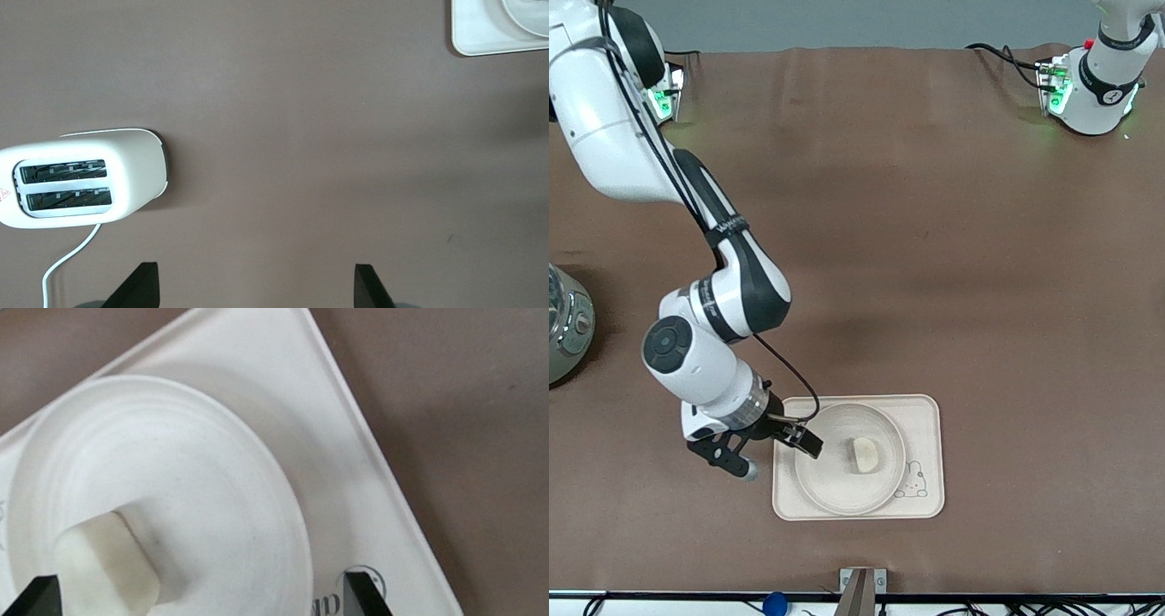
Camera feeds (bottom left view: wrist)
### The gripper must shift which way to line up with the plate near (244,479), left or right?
Right.

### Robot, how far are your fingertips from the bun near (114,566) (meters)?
0.121 meters.

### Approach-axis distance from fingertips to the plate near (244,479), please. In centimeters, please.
9.6 centimeters.

